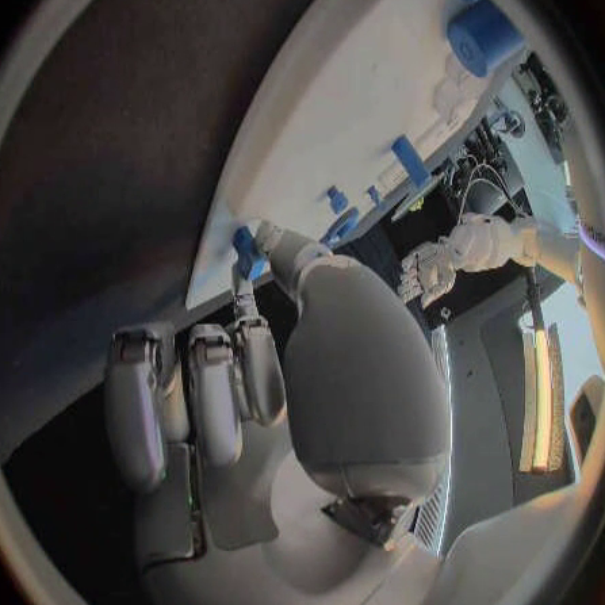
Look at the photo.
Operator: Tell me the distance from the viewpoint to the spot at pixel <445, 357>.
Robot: 199.5 cm
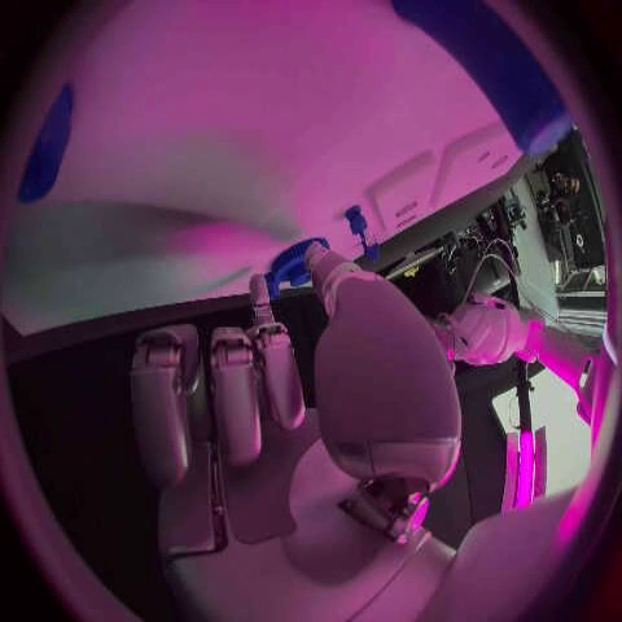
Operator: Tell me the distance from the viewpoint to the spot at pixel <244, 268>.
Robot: 14.3 cm
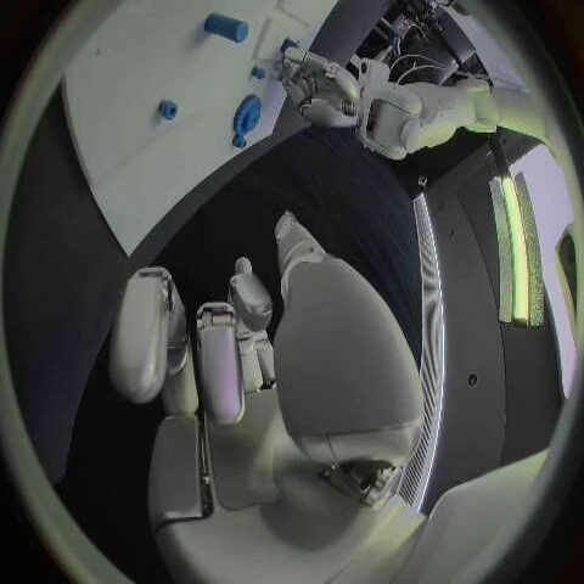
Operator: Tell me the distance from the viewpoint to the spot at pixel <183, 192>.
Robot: 20.4 cm
